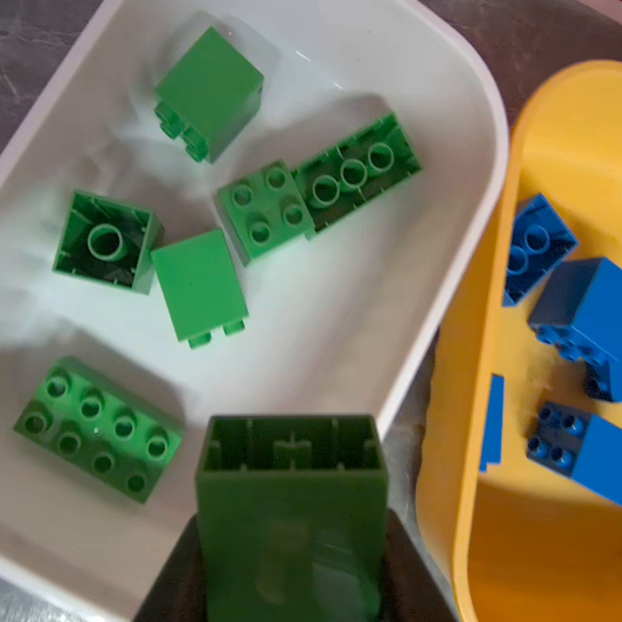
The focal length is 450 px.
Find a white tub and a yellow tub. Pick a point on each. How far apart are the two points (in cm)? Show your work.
White tub: at (352, 53), depth ≈ 21.9 cm
Yellow tub: at (598, 592), depth ≈ 24.0 cm
Difference in the image plane ≈ 29.0 cm
Depth difference = 24.0 − 21.9 = 2.1 cm
Total distance = √(difference in the image plane² + depth difference²) = √(29.0² + 2.1²) = 29.1 cm
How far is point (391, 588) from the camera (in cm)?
7.5
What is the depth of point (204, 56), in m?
0.200
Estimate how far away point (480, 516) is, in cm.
24.0
